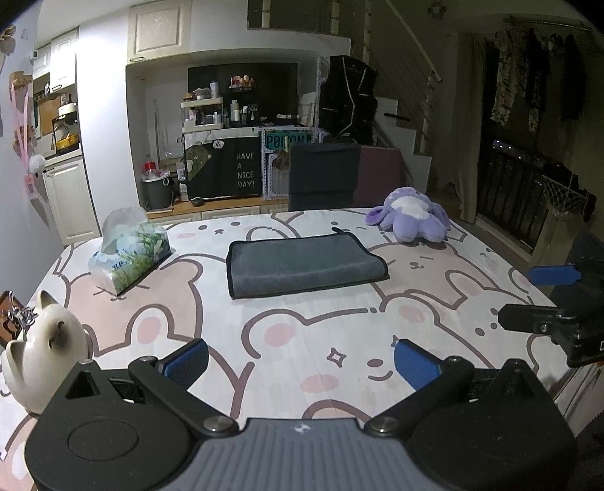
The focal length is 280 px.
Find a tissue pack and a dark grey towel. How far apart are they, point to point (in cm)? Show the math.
Tissue pack: at (130, 253), depth ≈ 47.4 cm
Dark grey towel: at (304, 264), depth ≈ 54.9 cm
Offset in the image plane ≈ 33.6 cm
Depth offset = 54.9 - 47.4 = 7.5 cm
Distance = √(offset in the image plane² + depth offset²) = √(33.6² + 7.5²) = 34.4 cm
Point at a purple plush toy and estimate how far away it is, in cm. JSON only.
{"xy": [412, 221], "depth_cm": 64.5}
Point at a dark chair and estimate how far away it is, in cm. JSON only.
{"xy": [323, 178], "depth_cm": 138.2}
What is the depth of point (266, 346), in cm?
39.6
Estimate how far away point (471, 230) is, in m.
2.589
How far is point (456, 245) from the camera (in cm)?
68.0
